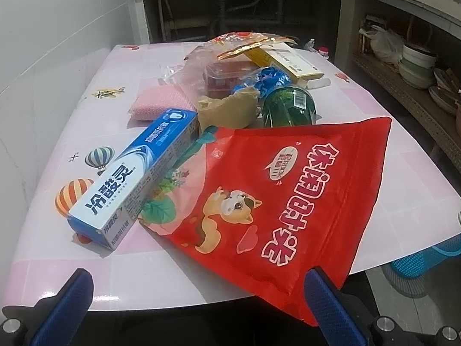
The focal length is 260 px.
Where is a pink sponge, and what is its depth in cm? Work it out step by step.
Position in the image: (153, 100)
Edges: (130, 108), (185, 95)
Span in the image = sqrt((185 - 130)^2 + (108 - 95)^2) = 57 px
Real span: about 8.2 cm
Depth = focal length * real span / span in the image = 260 * 8.2 / 57 = 37.4 cm
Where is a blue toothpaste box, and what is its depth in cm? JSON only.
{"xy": [103, 214], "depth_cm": 22.8}
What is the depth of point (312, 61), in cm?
53.7
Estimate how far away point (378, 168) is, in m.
0.127
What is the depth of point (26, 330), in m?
0.061
